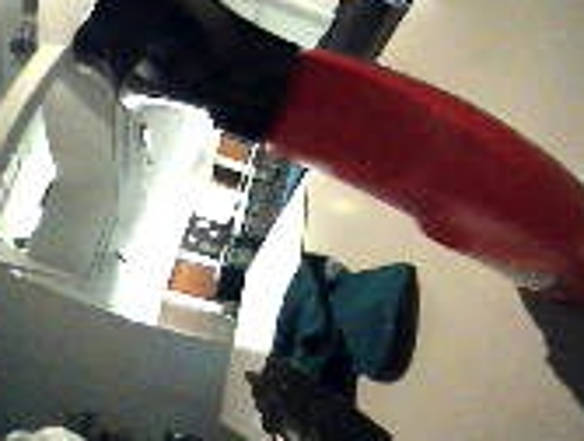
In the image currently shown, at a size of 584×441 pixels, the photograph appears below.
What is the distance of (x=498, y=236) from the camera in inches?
2.76

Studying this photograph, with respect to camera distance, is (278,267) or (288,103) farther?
(278,267)

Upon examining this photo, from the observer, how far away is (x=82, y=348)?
1.613 meters

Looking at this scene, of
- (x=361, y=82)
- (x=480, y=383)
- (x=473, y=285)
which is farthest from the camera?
(x=473, y=285)

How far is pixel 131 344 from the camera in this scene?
1.805 meters

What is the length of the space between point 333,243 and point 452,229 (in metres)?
0.490

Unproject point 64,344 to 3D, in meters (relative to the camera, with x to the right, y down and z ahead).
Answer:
(-1.848, 0.980, 1.551)

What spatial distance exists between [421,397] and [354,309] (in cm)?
14.3

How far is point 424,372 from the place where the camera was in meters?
0.231

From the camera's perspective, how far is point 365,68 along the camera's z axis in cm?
6.4

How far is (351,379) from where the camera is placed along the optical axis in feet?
1.082

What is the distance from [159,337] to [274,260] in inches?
62.84

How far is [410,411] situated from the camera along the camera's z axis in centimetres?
22.3

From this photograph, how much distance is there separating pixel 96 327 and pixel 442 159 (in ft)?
8.151

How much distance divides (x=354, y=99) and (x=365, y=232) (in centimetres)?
41.2

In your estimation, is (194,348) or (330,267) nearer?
(330,267)

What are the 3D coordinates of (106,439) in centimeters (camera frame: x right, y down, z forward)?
(-154.4, 179.6, 142.9)

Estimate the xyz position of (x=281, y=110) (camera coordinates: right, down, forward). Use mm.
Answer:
(-3, -28, 65)

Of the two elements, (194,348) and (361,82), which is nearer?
(361,82)

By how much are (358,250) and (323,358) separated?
19.7cm

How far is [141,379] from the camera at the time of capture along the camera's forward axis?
174.8 centimetres

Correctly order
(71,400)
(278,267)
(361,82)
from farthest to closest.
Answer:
(71,400)
(278,267)
(361,82)

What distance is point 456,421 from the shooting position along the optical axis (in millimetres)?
170
